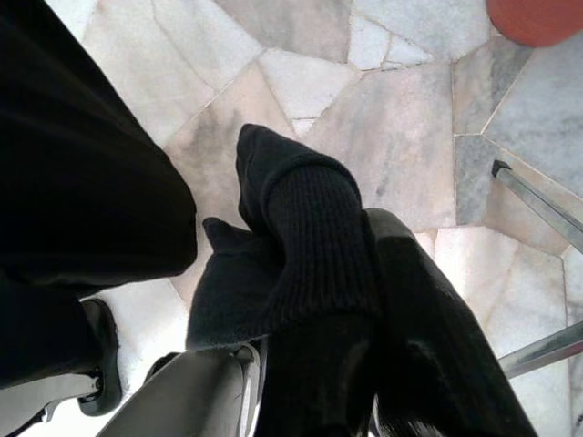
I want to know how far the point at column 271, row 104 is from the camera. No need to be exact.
approx. 69 centimeters
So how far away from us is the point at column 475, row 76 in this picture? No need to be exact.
approx. 70 centimeters
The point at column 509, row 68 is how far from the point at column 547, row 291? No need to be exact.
approx. 42 centimeters
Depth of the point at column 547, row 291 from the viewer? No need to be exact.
approx. 67 centimeters
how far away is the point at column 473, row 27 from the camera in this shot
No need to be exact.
approx. 71 centimeters
